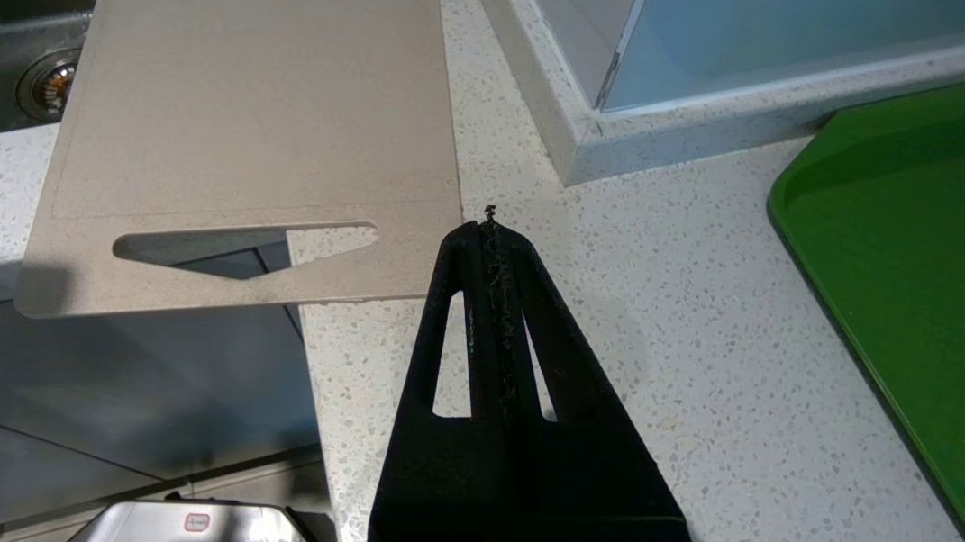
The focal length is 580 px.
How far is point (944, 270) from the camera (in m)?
0.341
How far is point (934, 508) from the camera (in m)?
0.276
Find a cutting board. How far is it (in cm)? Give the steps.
Location: (258, 117)
Edge pixels: (61, 127), (449, 106)
Size in pixels = √((449 - 61)² + (127 - 106)²) = 389 px
Physical size ≈ 25.5 cm
Depth = focal length × physical size / size in pixels = 580 × 25.5 / 389 = 38.0 cm
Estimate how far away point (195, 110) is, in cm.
38.4
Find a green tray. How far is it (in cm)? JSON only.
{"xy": [886, 200], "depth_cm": 36.4}
